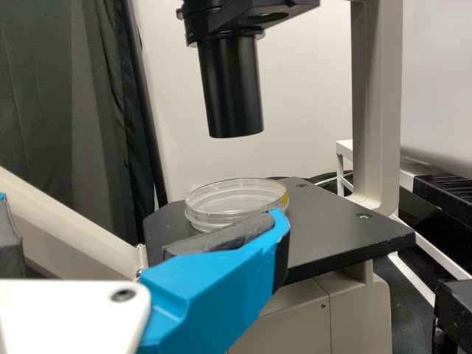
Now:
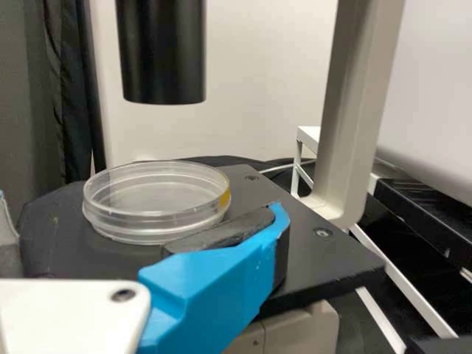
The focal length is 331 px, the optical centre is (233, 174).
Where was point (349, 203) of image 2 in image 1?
[385, 195]
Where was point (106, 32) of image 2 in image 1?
[158, 85]
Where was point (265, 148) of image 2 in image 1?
[310, 167]
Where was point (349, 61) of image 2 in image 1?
[366, 85]
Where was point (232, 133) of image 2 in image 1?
[277, 157]
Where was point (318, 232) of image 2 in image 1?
[360, 216]
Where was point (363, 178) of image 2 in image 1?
[393, 174]
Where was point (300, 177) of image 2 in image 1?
[346, 187]
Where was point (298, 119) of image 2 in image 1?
[338, 135]
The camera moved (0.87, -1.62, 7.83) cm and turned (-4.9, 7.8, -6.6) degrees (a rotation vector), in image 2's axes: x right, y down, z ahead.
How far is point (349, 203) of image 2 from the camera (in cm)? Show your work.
Same point in image 1: (385, 195)
Lens distortion: small
Corrected for the turn = (385, 195) rotated by (4.9, -7.8, 6.6) degrees = (331, 180)
Disparity in y = 180 − 203 = -23 px
Pixels from centre = 180 − 174 = 6 px
Depth = (focal length × move down − pixels from centre × move ahead) / disparity = (331 × (-1.62) − 6 × 7.83) / (-23) = (-536.22 − 46.98) / (-23) = -583.2 / (-23) = 25.4 cm
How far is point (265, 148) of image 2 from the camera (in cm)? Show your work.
Same point in image 1: (310, 167)
Lens distortion: small
Corrected for the turn = (310, 167) rotated by (4.9, -7.8, 6.6) degrees = (266, 145)
Disparity in y = 145 − 148 = -3 px, too small to triangulate
Estimated depth ≈ 112.6 cm
